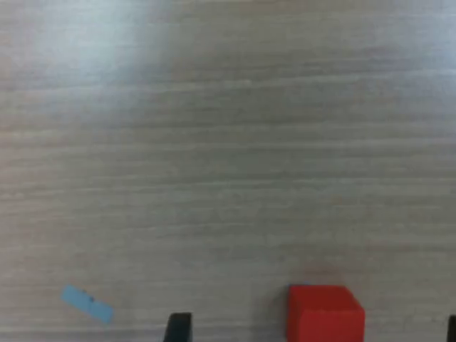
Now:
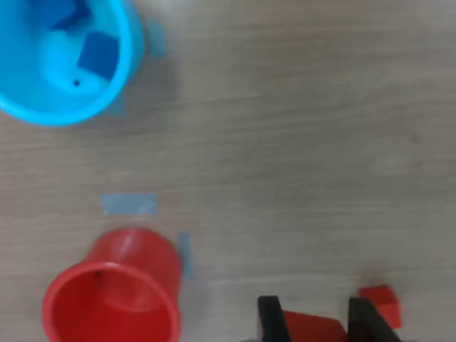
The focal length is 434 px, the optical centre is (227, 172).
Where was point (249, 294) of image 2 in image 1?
out of view
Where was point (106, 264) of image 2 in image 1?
out of view
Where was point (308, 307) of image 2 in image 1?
out of view
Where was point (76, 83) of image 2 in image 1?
out of view
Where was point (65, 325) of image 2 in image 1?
out of view
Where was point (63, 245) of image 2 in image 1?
out of view
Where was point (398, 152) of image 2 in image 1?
out of view
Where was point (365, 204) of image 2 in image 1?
out of view
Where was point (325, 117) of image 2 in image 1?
out of view
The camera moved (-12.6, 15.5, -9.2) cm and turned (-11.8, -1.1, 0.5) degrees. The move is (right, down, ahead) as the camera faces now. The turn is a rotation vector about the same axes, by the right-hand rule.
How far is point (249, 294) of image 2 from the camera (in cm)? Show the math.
In image 1: out of view, so can't triangulate
Depth by eye ≈ 37.6 cm
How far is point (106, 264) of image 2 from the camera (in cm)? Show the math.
In image 1: out of view, so can't triangulate
Depth by eye ≈ 28.4 cm
